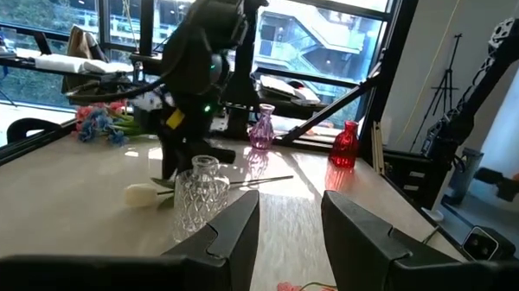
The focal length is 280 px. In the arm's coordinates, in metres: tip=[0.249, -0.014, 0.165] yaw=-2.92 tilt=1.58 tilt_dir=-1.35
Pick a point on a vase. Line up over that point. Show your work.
Vase: at (199, 199)
Going straight down, the gripper lands: below the image
Offset right in the image ≈ -0.068 m
Offset up in the image ≈ 0.190 m
Image right, in the arm's axes = (cos(yaw), sin(yaw)) = (cos(-2.92), sin(-2.92)) = (-0.976, -0.220)
Image up, in the arm's axes = (-sin(yaw), cos(yaw)) = (0.220, -0.976)
Move = offset right × image right + offset up × image up = -0.068 × (-0.976, -0.220) + 0.190 × (0.220, -0.976) = (0.108, -0.170) m
Goal = tip + move = (0.249, -0.014) + (0.108, -0.170) = (0.357, -0.184) m
Distance to move = √(0.108² + (-0.170)²) = 0.201 m
Lined up already (within 0.02 m)? 0.201 ≥ 0.02, so no
